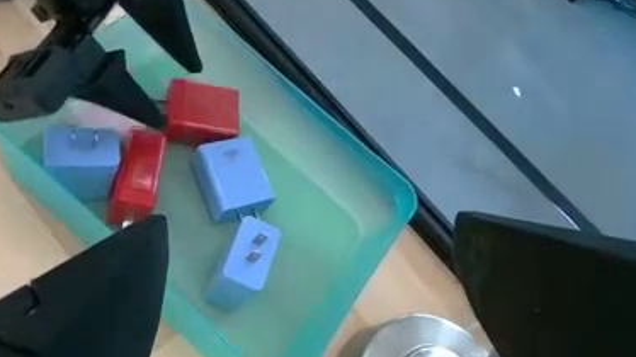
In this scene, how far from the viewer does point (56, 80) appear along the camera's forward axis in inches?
10.48

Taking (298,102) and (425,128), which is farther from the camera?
(425,128)

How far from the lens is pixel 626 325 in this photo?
6.8 cm

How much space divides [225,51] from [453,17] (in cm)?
186.8

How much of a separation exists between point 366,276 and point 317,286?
0.058 metres

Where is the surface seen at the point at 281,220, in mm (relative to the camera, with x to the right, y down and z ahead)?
(-30, 32, 439)

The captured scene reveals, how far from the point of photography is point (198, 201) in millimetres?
416

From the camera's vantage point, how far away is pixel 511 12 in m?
2.309

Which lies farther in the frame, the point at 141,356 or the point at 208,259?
the point at 208,259

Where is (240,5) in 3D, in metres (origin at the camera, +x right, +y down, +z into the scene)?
(-0.072, -0.160, 0.500)

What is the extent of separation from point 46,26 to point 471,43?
1890mm

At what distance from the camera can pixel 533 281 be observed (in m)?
0.086

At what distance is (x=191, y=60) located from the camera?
0.378m

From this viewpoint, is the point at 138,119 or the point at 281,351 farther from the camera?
the point at 281,351

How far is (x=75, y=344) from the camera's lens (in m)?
0.067

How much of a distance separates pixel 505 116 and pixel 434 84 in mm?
289

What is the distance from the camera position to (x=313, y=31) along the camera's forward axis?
179.0cm
